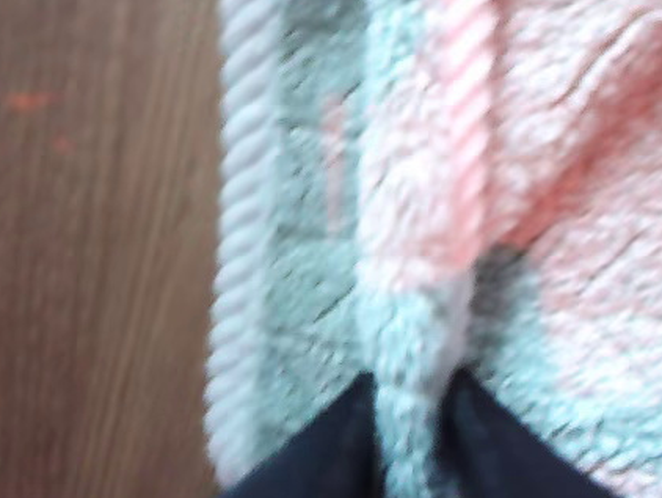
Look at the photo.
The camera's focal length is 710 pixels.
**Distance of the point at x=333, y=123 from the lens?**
Around 13.1 cm.

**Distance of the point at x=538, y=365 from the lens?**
Around 13.1 cm.

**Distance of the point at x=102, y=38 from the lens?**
Around 14.3 cm.

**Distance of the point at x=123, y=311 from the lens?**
Around 14.9 cm.

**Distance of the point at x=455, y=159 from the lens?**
Around 12.1 cm.

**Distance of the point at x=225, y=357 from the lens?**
Around 14.4 cm.

